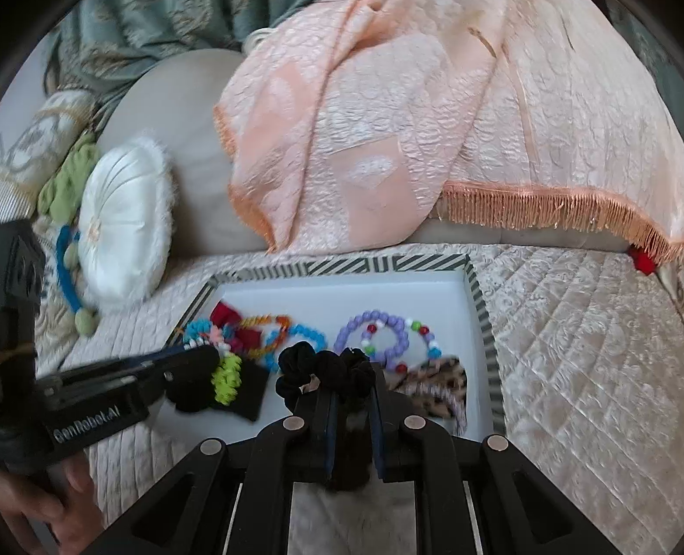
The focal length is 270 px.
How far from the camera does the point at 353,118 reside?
0.30 m

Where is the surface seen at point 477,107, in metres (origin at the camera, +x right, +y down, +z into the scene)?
(0.148, -0.194, 0.229)

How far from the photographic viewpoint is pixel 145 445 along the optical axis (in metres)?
0.19

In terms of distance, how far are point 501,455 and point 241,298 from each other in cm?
34.7

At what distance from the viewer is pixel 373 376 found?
4.01 inches

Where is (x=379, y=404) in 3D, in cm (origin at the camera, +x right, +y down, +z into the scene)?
(1.3, 4.5, 8.7)

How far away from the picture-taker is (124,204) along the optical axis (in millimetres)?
367

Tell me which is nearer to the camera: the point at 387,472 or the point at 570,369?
the point at 387,472

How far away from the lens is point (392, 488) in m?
0.14

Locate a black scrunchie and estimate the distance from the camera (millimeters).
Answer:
(327,370), 108 millimeters

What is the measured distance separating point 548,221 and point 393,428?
33.3 centimetres

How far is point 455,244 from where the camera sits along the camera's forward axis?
0.34 metres

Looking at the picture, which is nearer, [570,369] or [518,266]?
[570,369]

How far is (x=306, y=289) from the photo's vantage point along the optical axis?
1.072 feet

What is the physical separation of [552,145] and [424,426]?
1.083ft

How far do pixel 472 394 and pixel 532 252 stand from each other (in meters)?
0.23

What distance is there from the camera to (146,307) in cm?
41.9

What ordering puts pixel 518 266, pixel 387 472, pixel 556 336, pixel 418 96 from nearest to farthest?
pixel 387 472 → pixel 556 336 → pixel 418 96 → pixel 518 266
